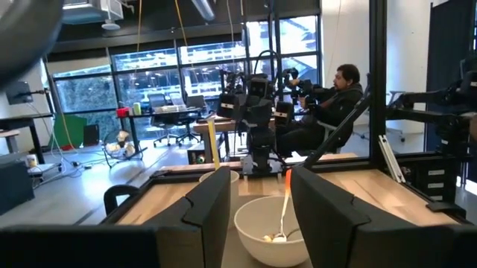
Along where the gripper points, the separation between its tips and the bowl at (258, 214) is 29.1 cm.
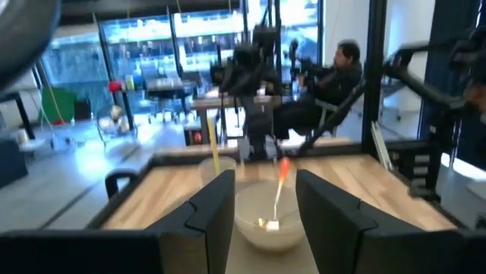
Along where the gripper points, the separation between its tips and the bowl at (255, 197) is 35.0 cm.
